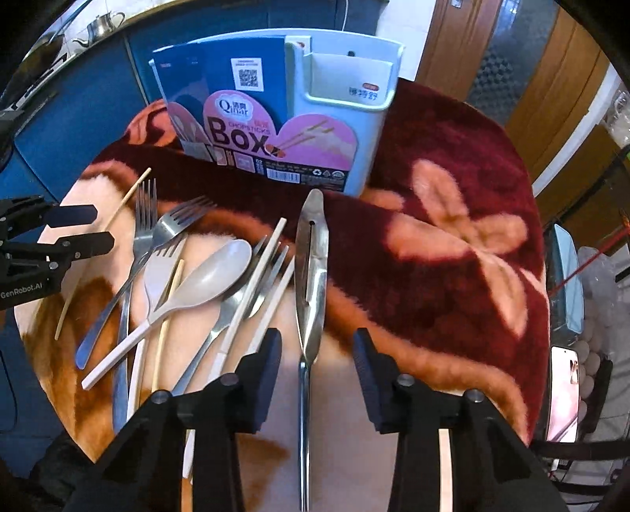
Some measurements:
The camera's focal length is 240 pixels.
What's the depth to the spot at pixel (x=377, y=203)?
0.194 meters
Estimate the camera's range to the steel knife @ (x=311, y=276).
0.143 meters
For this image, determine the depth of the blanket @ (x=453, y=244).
0.160 meters
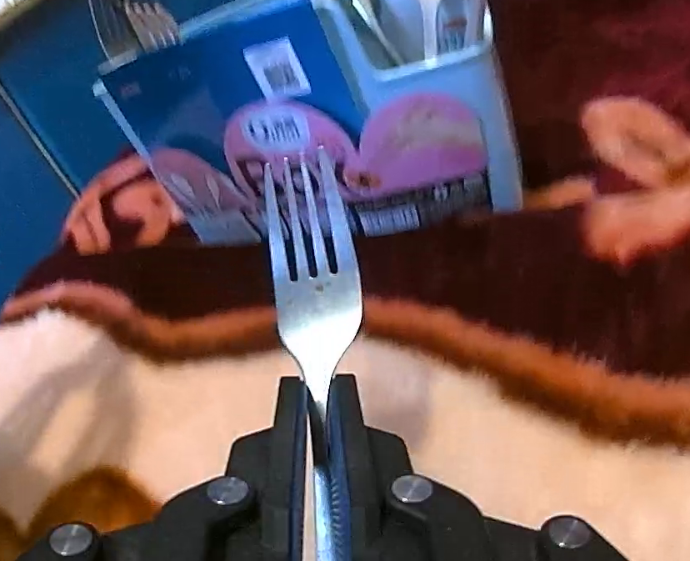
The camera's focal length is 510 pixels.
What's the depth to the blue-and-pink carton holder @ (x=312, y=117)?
0.196 meters
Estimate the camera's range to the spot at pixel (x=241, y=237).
0.274 meters
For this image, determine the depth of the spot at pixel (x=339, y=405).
0.108 meters
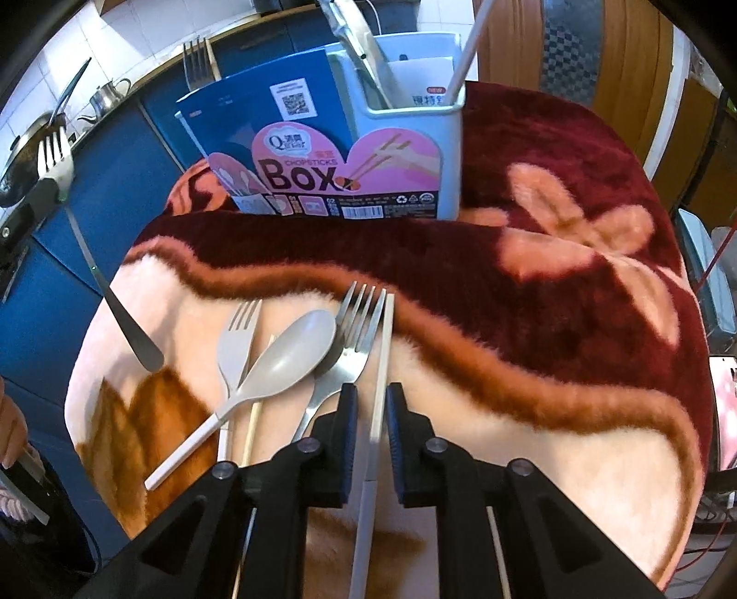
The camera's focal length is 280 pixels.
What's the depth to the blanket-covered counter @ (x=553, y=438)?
0.099 meters
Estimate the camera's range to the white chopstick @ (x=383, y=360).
0.129 meters
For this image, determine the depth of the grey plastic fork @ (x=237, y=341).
0.148 meters
